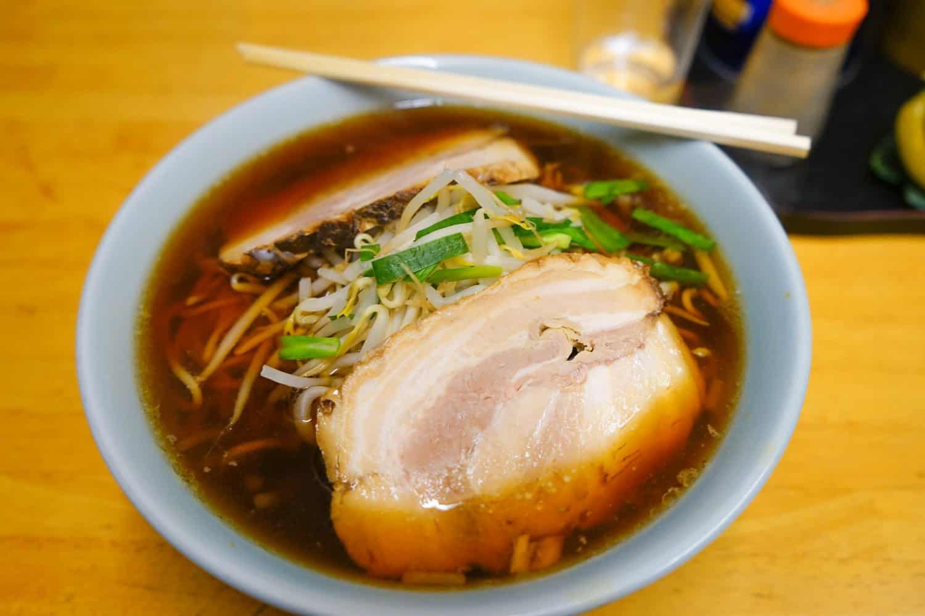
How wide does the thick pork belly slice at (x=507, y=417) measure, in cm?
The thick pork belly slice at (x=507, y=417): about 6.9 cm.

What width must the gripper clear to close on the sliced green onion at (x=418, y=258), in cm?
I'd say 0.7 cm.

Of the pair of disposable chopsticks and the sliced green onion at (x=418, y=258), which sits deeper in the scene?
It's the pair of disposable chopsticks.

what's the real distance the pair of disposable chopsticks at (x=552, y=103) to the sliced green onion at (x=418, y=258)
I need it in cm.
It's about 8.4 cm.

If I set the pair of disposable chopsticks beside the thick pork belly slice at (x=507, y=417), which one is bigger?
The pair of disposable chopsticks comes out bigger.

